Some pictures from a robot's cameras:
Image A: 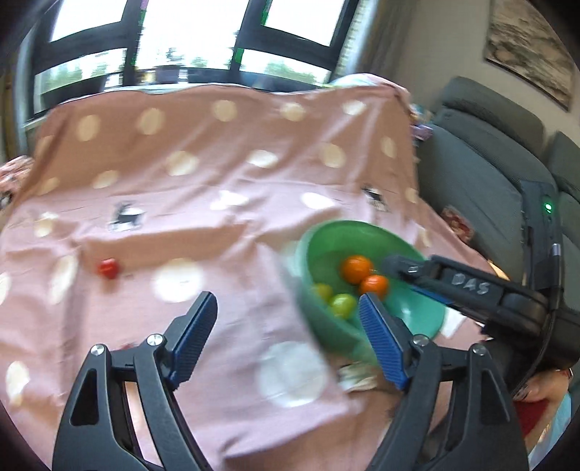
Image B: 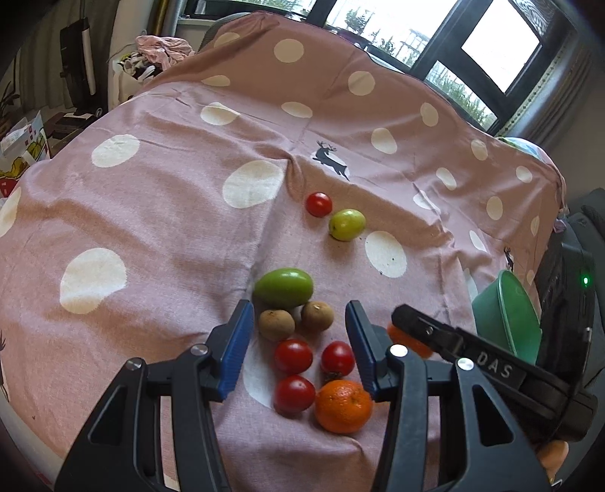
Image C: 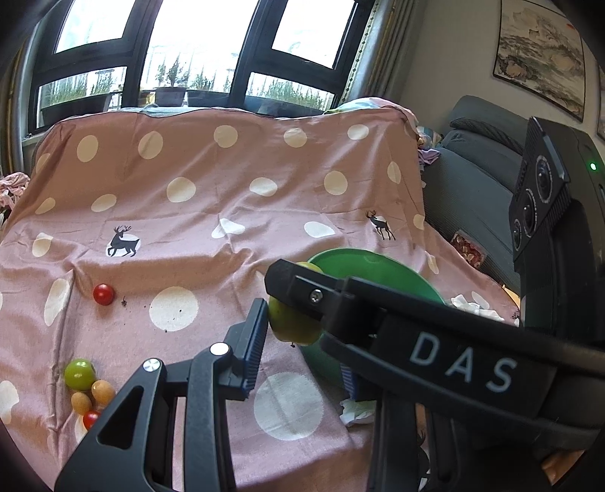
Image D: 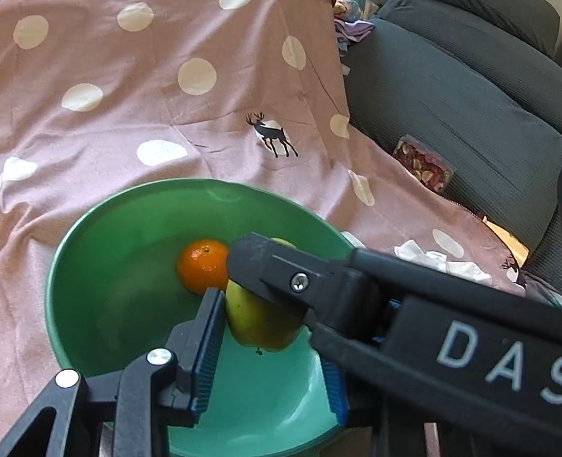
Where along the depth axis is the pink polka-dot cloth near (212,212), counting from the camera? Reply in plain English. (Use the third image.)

The pink polka-dot cloth near (212,212) sits about 17.3 inches away.

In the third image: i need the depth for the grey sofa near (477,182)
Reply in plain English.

I'd say 25.1 inches.

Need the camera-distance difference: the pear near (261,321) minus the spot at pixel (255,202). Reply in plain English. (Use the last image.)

Approximately -5.9 inches.

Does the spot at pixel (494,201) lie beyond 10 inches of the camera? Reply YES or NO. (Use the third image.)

YES

